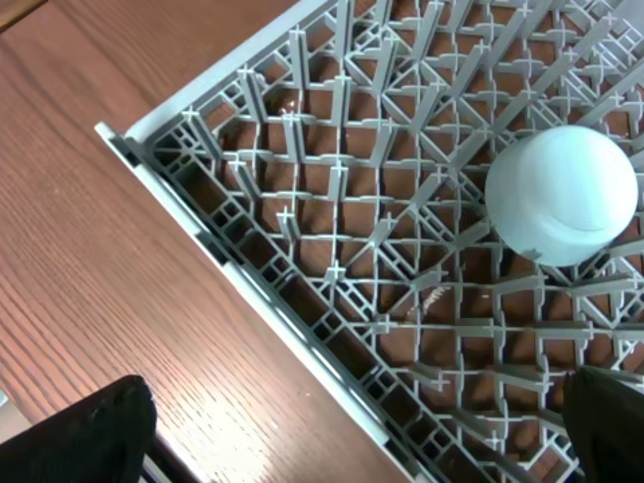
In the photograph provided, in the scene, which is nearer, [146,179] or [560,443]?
[146,179]

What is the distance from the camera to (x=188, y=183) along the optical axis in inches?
15.95

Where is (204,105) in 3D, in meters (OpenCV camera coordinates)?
(-0.106, -0.124, 0.404)

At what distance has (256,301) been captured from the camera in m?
0.295

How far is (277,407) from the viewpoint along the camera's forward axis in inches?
14.75

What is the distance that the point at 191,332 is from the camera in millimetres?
387

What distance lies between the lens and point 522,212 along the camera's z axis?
0.325 m

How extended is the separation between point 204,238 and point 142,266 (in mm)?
119

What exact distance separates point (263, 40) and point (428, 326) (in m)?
0.302

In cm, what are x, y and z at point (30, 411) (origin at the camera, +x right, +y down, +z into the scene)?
(-24.3, 14.2, 37.7)

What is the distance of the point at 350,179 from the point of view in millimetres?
409

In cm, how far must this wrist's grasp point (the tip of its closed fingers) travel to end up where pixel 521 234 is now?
29.0

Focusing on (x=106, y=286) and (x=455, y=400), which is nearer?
(x=455, y=400)

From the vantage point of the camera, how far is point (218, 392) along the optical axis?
0.378m

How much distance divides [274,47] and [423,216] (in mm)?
212

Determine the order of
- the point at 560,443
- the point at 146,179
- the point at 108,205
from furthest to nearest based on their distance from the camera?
the point at 108,205 > the point at 560,443 > the point at 146,179

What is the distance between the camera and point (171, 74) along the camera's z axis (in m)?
0.432

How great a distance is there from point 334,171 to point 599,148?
0.216 meters

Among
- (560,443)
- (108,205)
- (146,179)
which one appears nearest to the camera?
(146,179)

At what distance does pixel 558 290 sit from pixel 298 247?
244mm

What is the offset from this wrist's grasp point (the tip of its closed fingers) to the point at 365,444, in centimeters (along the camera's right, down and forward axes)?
(3.2, 13.9, 27.2)

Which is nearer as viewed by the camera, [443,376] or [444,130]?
[443,376]

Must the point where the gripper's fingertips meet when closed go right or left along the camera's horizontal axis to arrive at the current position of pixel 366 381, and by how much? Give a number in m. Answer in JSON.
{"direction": "right", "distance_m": 0.033}

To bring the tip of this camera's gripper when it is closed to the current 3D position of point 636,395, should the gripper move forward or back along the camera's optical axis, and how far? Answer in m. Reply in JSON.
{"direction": "back", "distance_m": 0.023}

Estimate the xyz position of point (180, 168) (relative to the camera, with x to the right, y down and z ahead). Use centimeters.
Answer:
(-12.6, -6.6, 40.0)

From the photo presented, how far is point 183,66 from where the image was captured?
1.423 ft

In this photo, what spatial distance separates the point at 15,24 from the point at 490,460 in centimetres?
59.6
